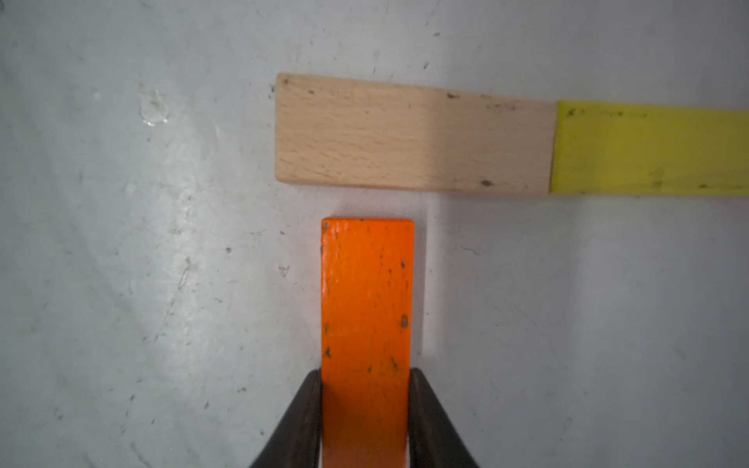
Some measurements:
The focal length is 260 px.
What's the distance from the claw tips to the orange wooden block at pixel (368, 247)? No need to be exact.
~0.05 metres
